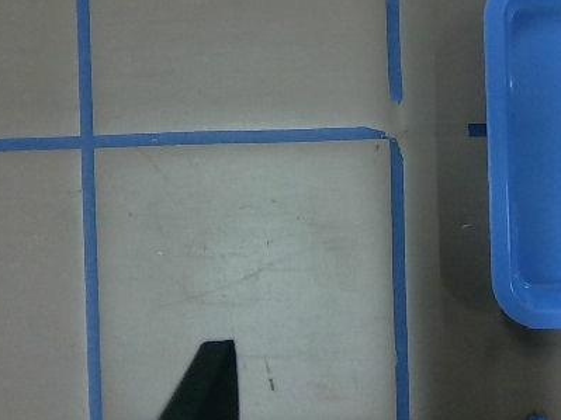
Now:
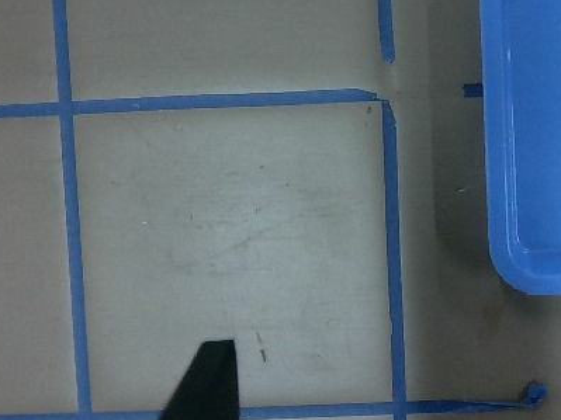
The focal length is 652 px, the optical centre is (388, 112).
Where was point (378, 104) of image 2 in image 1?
[386, 142]
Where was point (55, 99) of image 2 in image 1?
[77, 133]
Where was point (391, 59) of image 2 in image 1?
[399, 99]
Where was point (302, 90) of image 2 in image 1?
[314, 128]
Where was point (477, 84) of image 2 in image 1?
[481, 124]
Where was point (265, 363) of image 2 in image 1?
[273, 392]
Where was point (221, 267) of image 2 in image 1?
[232, 298]
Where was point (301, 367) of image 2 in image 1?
[308, 397]
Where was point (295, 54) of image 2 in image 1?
[308, 93]
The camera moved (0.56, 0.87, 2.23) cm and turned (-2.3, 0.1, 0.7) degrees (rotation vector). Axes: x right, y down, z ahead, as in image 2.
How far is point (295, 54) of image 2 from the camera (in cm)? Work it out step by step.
Match in image 1: (308, 93)
Lens distortion: small
With the camera's turn undone = (308, 93) rotated by (2.3, -0.1, -0.7) degrees = (306, 68)
Disparity in y = 68 - 54 = 14 px
Pixels from centre = 68 - 112 = -44 px
Depth = (focal length · move down - pixels from centre · move ahead) / disparity = (652 · 0.87 - (-44) · 2.23) / 14 = (567.24 - (-98.12)) / 14 = 665.36 / 14 = 47.5 cm
